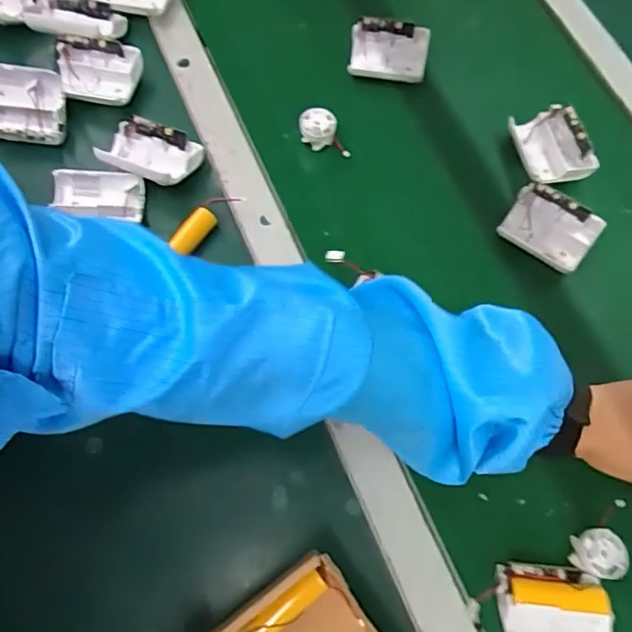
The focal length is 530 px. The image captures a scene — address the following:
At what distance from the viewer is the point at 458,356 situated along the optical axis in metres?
0.321

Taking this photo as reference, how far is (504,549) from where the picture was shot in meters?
0.444

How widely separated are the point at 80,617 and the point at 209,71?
1.765 ft

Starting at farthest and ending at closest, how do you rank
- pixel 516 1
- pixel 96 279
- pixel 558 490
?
pixel 516 1 > pixel 558 490 > pixel 96 279

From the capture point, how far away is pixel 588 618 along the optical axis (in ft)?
1.295

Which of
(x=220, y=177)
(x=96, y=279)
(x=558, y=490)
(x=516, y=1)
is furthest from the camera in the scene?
(x=516, y=1)

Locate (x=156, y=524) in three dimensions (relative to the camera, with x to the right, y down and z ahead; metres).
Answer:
(-0.144, 0.188, 0.478)

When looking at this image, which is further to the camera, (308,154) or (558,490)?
(308,154)

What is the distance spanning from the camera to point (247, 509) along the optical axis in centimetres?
48.1

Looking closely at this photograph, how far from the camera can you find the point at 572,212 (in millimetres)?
510

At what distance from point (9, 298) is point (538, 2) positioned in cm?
67.6

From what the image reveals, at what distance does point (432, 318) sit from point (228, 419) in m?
0.141

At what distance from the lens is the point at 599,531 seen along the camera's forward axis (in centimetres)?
41.6

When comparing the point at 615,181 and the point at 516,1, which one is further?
the point at 516,1

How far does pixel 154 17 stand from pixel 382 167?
0.996ft

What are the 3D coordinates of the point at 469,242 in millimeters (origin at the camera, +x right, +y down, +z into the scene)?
(150, -72, 519)

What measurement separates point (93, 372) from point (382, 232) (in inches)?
13.15

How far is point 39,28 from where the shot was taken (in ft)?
1.768

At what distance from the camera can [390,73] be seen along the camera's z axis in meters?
0.570

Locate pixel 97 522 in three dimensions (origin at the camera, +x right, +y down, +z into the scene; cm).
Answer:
(-19.4, 18.4, 47.3)

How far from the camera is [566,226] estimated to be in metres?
0.520

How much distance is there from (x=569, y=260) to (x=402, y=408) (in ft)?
0.937

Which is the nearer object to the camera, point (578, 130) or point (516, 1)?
point (578, 130)
